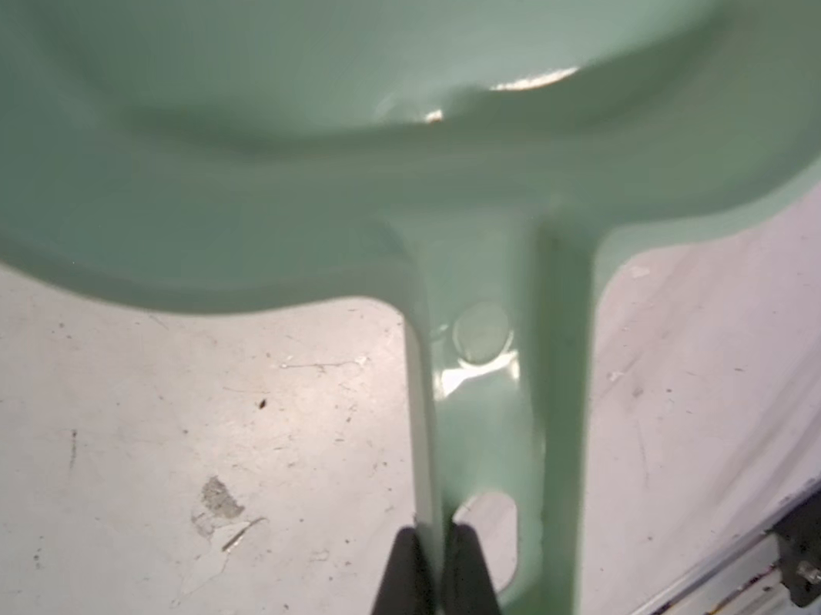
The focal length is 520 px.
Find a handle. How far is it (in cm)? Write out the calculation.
Position in the image: (521, 372)
Opposite edges: (414, 458), (583, 449)
Size in the image = sqrt((583 - 414)^2 + (458 - 449)^2) = 169 px
Actual size: about 2.7 cm
Depth = focal length * actual size / size in the image = 520 * 2.7 / 169 = 8.3 cm
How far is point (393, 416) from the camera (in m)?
0.207
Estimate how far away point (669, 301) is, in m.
0.242
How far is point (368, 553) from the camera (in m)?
0.220
